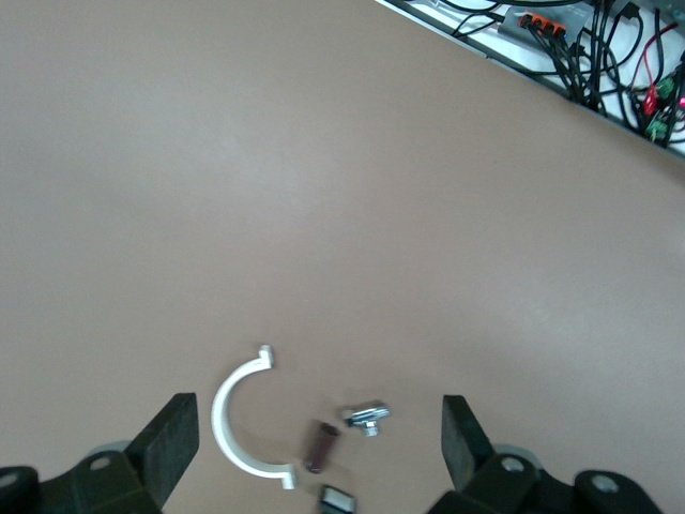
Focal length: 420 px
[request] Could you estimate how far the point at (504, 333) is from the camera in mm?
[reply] Its depth is about 572 millimetres.
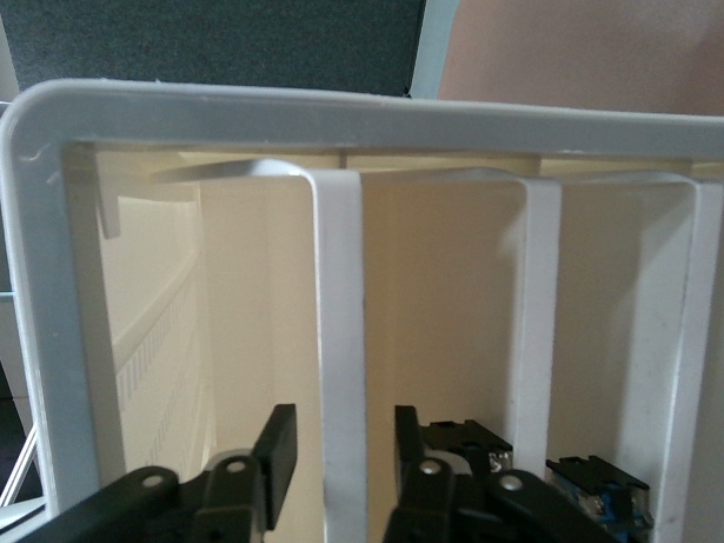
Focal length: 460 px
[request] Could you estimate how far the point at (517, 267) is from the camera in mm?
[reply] Its depth is about 144 millimetres.
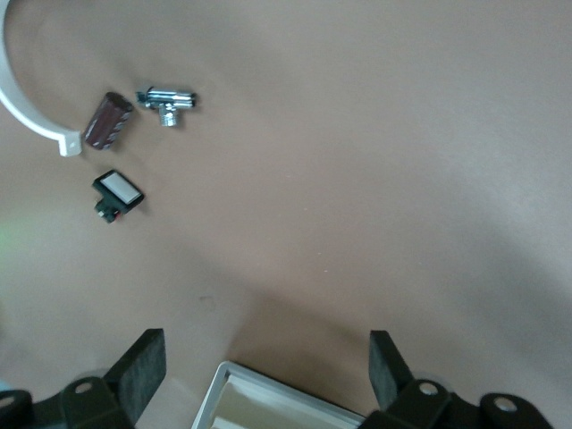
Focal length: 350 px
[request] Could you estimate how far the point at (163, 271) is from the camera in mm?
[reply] Its depth is about 471 millimetres.
